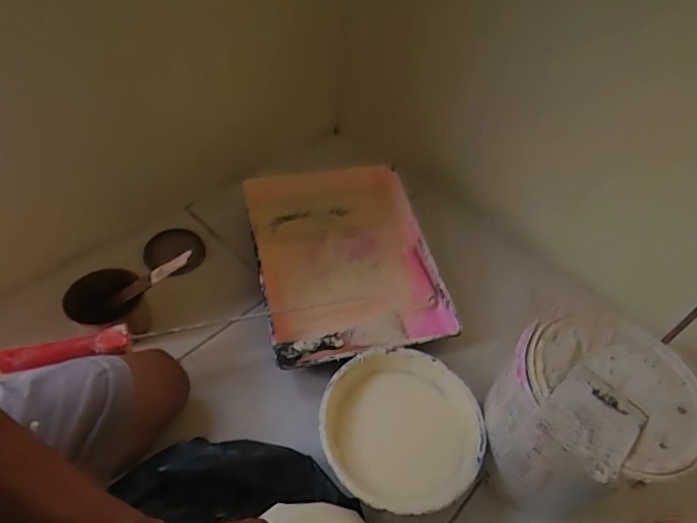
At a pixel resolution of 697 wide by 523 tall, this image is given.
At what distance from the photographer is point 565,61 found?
855 mm

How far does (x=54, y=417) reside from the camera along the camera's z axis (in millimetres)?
445

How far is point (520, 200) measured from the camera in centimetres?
111.0

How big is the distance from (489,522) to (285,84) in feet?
2.690

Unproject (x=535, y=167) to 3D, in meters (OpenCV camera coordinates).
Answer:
(0.402, -0.202, 1.024)

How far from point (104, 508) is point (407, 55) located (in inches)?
29.66

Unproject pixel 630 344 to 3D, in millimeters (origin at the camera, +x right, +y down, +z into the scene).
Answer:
(314, 93, 530)

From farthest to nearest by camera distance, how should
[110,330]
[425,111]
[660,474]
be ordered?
1. [425,111]
2. [110,330]
3. [660,474]

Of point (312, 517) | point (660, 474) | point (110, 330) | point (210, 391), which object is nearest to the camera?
point (660, 474)

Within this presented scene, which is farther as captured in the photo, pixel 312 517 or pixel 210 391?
pixel 210 391

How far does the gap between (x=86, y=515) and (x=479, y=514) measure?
1.496ft

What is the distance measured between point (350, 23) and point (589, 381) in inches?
22.31

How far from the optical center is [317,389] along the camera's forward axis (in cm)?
65.4

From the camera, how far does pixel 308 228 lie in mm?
885

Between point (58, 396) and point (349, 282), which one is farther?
point (349, 282)

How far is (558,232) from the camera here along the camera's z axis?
1.046 m

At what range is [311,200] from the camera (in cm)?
89.9

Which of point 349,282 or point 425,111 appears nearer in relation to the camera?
point 349,282

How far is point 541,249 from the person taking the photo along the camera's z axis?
43.26 inches

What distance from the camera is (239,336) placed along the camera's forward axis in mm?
683

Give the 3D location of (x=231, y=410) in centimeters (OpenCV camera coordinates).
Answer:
(-15.9, 20.2, 64.2)

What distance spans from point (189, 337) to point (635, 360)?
1.876 ft

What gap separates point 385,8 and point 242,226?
42.2 centimetres
